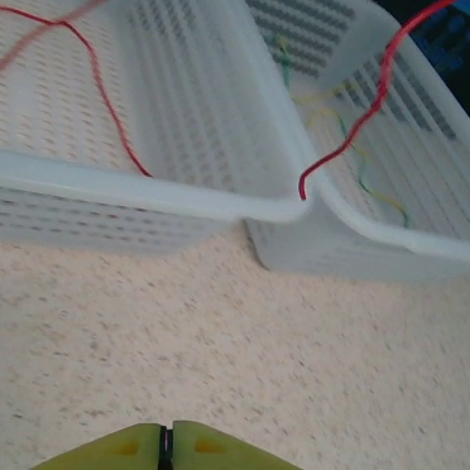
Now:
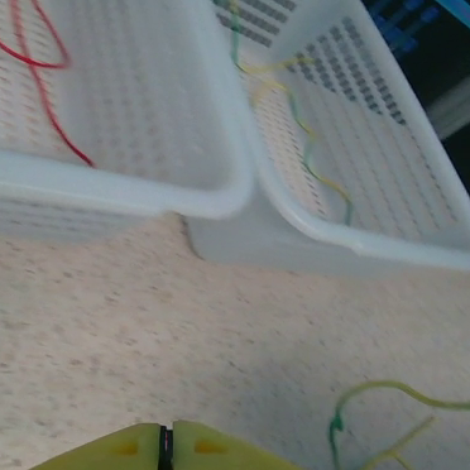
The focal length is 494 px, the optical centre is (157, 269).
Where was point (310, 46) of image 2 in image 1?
[356, 72]
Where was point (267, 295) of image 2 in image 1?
[330, 302]
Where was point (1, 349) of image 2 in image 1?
[100, 346]
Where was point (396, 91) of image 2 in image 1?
[443, 107]
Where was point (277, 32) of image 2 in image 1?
[324, 63]
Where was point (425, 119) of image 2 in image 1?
out of view
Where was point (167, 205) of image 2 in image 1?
[241, 211]
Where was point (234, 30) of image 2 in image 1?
[285, 65]
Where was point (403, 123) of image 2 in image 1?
[453, 136]
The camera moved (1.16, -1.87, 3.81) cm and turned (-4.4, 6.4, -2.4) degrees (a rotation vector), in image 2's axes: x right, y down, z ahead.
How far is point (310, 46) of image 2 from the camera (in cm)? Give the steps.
In image 1: (356, 72)
Lens distortion: small
With the camera's turn undone = (356, 72) rotated by (4.4, -6.4, 2.4) degrees = (308, 43)
Shift in y = 43 - 46 = -3 px, too small to triangulate
Depth ≈ 52.3 cm
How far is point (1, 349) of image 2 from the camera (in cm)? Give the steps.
In image 1: (100, 346)
Lens distortion: small
With the camera's turn undone = (100, 346) rotated by (4.4, -6.4, 2.4) degrees = (41, 305)
Shift in y = 305 - 349 = -44 px
Pixels from centre = 305 - 269 = 36 px
Depth = (focal length * move down - pixels from centre * move ahead) / shift = (494 * (-1.87) - 36 * 3.81) / (-44) = (-923.78 - 137.16) / (-44) = -1060.94 / (-44) = 24.1 cm
